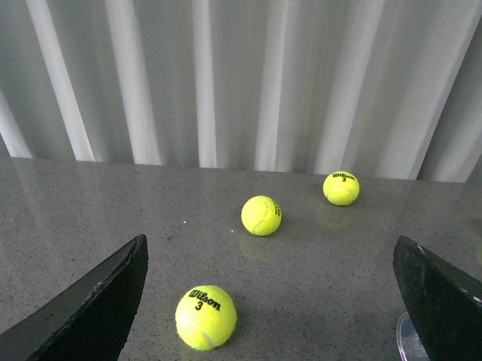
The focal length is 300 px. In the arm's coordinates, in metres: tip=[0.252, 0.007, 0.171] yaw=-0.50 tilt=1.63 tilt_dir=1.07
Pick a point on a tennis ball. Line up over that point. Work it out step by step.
Tennis ball: at (205, 311)
Where the gripper would land: below the image
Error right in the image ≈ -0.039 m
Error up in the image ≈ 0.143 m
Image right, in the arm's axes = (cos(yaw), sin(yaw)) = (cos(-0.50), sin(-0.50)) = (0.878, -0.479)
Image up, in the arm's axes = (-sin(yaw), cos(yaw)) = (0.479, 0.878)
Move = error right × image right + error up × image up = -0.039 × (0.878, -0.479) + 0.143 × (0.479, 0.878) = (0.034, 0.144) m
Target = tip + move = (0.252, 0.007) + (0.034, 0.144) = (0.286, 0.151) m
Length of the move = √(0.034² + 0.144²) = 0.148 m
Lined up to begin with (within 0.02 m)? 0.148 ≥ 0.02, so no
